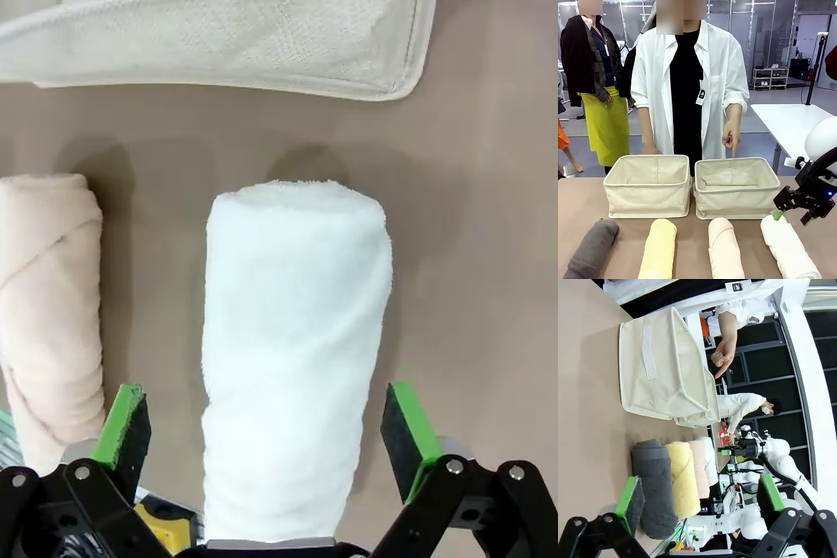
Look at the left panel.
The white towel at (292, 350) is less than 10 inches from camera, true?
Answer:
yep
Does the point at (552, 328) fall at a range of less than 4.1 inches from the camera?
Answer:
nope
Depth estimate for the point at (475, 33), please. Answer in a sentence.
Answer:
The depth is 7.0 inches.
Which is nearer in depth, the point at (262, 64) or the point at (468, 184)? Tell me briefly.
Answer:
Looks like the point at (262, 64).
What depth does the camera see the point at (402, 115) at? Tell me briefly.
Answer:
About 7.9 inches.
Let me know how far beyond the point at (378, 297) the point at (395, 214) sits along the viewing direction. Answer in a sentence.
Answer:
My estimate is 1.6 inches.
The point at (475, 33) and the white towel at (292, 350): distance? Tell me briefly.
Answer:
About 7.3 inches, straight-line.
